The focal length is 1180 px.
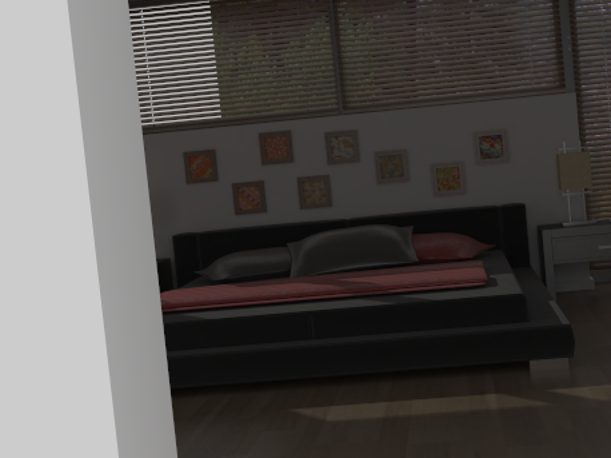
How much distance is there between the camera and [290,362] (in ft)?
16.2

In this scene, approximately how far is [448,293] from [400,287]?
0.25m

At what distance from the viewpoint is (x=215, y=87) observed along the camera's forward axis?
7640mm

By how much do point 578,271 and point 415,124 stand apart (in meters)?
1.34

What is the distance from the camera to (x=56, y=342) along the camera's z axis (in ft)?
3.39

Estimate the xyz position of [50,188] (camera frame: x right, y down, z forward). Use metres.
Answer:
(-0.22, -0.03, 1.02)

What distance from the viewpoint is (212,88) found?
7.64m

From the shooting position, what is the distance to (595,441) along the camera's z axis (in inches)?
143

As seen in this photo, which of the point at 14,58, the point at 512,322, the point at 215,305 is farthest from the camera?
the point at 215,305

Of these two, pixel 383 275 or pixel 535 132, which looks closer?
pixel 383 275

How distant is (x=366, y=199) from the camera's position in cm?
730

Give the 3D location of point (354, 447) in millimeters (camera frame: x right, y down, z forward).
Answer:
(161, 720, 3875)

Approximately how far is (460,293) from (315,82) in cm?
276

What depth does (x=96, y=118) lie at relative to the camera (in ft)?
3.48

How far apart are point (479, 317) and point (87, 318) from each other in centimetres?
407

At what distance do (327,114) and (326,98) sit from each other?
103 millimetres

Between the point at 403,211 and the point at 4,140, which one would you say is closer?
the point at 4,140

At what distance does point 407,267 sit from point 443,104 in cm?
180

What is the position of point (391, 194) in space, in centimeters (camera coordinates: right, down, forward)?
(53, -21, 728)

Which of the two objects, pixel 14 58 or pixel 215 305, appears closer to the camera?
pixel 14 58

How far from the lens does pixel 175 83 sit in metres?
7.69

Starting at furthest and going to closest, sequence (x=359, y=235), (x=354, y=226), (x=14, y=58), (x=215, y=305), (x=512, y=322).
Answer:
(x=354, y=226)
(x=359, y=235)
(x=215, y=305)
(x=512, y=322)
(x=14, y=58)

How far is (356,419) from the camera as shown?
14.0ft
